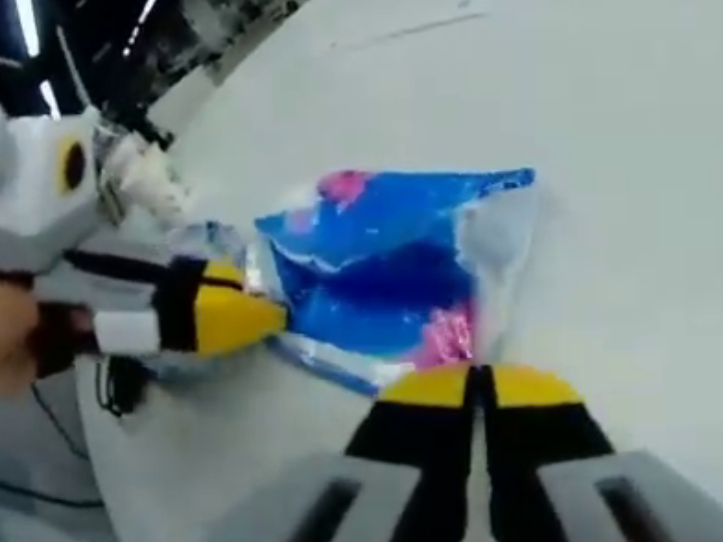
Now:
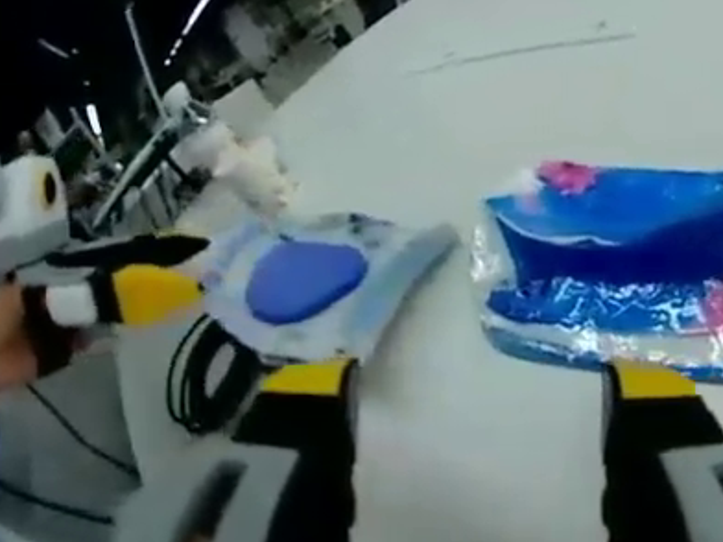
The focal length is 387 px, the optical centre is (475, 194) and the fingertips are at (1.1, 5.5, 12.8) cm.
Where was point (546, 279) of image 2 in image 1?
[310, 290]
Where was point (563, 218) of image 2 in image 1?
[318, 234]
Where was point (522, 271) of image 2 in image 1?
[289, 283]
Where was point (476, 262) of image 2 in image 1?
[248, 278]
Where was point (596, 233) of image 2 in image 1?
[322, 253]
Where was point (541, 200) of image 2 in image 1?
[312, 215]
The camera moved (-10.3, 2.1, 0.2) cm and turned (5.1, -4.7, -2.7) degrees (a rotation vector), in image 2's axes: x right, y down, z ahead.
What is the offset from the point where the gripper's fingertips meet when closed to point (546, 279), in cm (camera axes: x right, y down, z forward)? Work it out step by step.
Match in image 1: (310, 290)
Lens distortion: too large to triangulate
Estimated depth ~ 17.4 cm
Right of the camera = (x - centre x) * depth / focal length = (546 - 475) * 17.4 / 387 = 3.2 cm
Down from the camera = (y - centre y) * depth / focal length = (279 - 194) * 17.4 / 387 = 3.8 cm
Offset = (right, down, depth) - fingertips = (3.2, 3.8, 17.4) - (1.1, 5.5, 12.8) = (2.1, -1.7, 4.6) cm
Between the fingers? no
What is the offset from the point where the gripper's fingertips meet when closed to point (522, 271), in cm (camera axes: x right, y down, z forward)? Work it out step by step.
Match in image 1: (289, 283)
Lens distortion: too large to triangulate
Estimated depth ~ 17.8 cm
Right of the camera = (x - centre x) * depth / focal length = (522 - 475) * 17.8 / 387 = 2.2 cm
Down from the camera = (y - centre y) * depth / focal length = (271 - 194) * 17.8 / 387 = 3.5 cm
Offset = (right, down, depth) - fingertips = (2.2, 3.5, 17.8) - (1.1, 5.5, 12.8) = (1.1, -2.0, 5.0) cm
Between the fingers? no
